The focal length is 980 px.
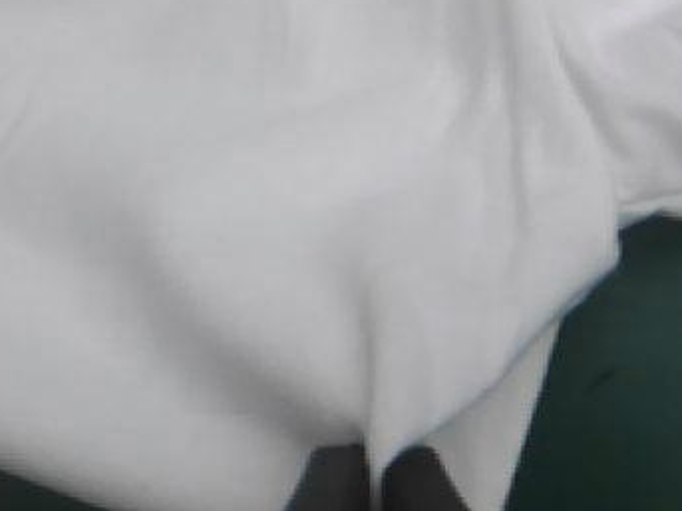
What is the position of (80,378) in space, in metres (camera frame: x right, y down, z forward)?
(-0.040, 0.019, 0.152)

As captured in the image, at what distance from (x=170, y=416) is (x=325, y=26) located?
2.72 inches

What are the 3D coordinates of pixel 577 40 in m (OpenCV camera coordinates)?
(0.038, -0.034, 0.156)

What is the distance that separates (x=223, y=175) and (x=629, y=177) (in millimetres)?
65

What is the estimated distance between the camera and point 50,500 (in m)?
0.193

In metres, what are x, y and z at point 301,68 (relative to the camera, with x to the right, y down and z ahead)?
(-0.007, -0.031, 0.164)

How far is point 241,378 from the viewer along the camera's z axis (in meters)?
0.146

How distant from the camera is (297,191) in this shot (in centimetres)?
15.1

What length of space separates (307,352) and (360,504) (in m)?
0.040

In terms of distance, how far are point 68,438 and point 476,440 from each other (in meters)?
0.062

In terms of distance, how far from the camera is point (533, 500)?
0.177 m

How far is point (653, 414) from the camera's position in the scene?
17.4 cm

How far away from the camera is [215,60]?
0.166 meters

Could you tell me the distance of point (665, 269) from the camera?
0.583ft

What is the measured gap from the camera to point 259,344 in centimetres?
14.3

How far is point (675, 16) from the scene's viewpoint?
15.8 centimetres

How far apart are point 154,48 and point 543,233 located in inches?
2.86

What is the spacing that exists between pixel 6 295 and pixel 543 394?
9.4 cm
